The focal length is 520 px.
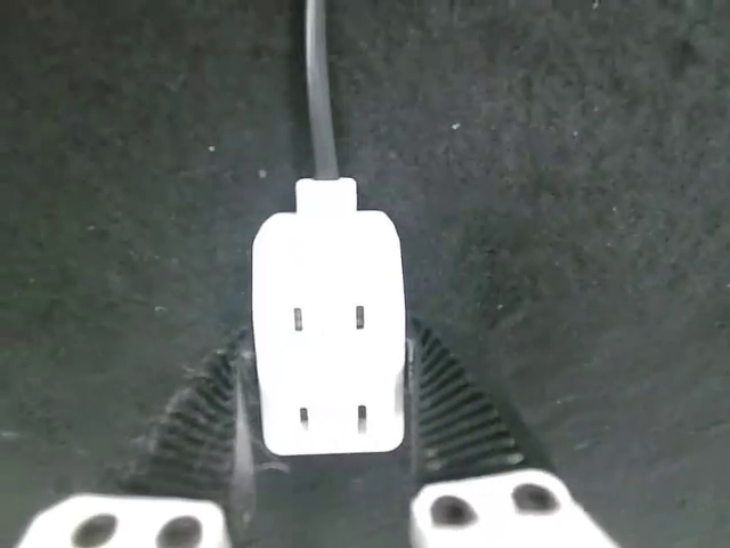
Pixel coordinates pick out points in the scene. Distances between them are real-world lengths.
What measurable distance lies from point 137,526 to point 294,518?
0.273 feet

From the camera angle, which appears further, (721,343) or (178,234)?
(721,343)

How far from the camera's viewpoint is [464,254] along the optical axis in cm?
12.4

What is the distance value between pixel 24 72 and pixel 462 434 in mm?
101

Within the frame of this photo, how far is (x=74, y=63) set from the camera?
94 millimetres

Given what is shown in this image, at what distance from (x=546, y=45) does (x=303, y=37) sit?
5.0 cm

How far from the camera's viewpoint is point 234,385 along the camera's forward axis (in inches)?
4.12

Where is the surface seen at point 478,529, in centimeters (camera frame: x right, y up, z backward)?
(1.7, -3.7, -7.2)

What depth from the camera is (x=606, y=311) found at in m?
0.139

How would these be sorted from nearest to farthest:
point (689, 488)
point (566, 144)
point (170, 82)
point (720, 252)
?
point (170, 82)
point (566, 144)
point (720, 252)
point (689, 488)

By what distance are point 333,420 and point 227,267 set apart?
0.041 meters

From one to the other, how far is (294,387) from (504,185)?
6.5cm

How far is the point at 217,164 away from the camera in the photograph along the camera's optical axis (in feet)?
0.345

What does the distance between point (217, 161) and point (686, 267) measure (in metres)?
0.123

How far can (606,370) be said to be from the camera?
14.8 centimetres

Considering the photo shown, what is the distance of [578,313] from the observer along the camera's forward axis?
0.138 meters

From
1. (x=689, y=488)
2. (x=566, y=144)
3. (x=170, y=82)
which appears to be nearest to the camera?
(x=170, y=82)

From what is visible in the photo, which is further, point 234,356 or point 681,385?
point 681,385

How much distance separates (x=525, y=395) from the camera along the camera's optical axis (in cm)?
14.5

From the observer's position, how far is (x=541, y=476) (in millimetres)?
81

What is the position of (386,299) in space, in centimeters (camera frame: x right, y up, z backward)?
(0.6, -0.7, -10.7)

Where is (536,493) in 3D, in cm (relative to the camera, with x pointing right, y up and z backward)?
(2.7, -3.4, -7.8)
